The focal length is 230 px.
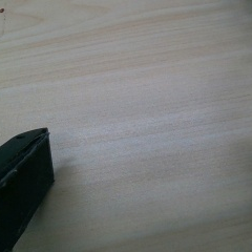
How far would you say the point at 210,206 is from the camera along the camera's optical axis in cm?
9.0

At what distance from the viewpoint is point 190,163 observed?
98 millimetres

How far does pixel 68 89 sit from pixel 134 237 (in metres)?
0.077

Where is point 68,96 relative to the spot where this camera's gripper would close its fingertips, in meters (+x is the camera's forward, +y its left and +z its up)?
(0.005, 0.046, 0.022)

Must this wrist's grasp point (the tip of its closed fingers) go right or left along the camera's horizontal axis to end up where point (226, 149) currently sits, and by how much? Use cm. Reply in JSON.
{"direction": "right", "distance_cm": 2.8}

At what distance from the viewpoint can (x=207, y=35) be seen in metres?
0.131

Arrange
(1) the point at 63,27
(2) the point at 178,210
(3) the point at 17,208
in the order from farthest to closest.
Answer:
(1) the point at 63,27 > (2) the point at 178,210 > (3) the point at 17,208

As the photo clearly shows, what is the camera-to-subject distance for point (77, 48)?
0.132 metres

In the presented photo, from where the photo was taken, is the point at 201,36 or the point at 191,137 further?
the point at 201,36

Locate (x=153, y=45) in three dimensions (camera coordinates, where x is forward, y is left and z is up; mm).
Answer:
(129, -16, 46)

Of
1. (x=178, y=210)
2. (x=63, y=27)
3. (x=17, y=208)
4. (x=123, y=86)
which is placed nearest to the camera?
(x=17, y=208)

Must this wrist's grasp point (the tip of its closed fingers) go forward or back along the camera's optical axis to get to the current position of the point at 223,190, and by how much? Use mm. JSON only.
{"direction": "back", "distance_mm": 21}

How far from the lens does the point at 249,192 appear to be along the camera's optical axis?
0.297 ft

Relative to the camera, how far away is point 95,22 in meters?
0.140

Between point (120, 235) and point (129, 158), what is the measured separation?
0.031 meters

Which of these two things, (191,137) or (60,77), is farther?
(60,77)

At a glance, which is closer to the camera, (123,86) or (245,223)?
(245,223)

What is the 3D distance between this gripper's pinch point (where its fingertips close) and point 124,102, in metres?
0.026

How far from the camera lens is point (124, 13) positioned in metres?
0.143

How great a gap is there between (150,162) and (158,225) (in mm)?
26

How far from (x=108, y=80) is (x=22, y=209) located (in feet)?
0.240

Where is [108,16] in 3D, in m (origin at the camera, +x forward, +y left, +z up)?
(0.142, 0.011, 0.068)

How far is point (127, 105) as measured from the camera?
4.44 inches

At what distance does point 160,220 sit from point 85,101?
6.6cm

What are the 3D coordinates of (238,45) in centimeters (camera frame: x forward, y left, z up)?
(12.6, -6.5, 4.6)

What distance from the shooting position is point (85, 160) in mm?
102
